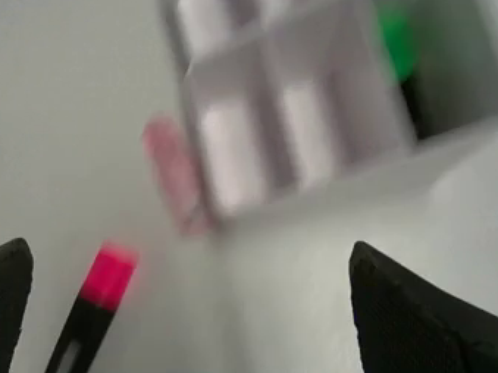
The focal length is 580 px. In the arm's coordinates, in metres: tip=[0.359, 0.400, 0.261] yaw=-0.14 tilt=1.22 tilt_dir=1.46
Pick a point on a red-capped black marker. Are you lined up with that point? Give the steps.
Red-capped black marker: pixel (97, 304)
Going straight down, the gripper lands at: (228, 334)
Gap right in the image ~ -0.084 m
Gap up in the image ~ 0.017 m
Image right, in the arm's axes = (cos(yaw), sin(yaw)) = (cos(-0.14), sin(-0.14)) = (0.990, -0.140)
Image up, in the arm's axes = (-sin(yaw), cos(yaw)) = (0.140, 0.990)
Move = gap right * image right + gap up * image up = -0.084 * (0.990, -0.140) + 0.017 * (0.140, 0.990) = (-0.081, 0.029) m
New position = tip + move = (0.359, 0.400) + (-0.081, 0.029) = (0.278, 0.429) m
Length of the move = sqrt((-0.081)**2 + 0.029**2) = 0.086 m
Lined up (within 0.02 m)? 0.086 >= 0.02, so no
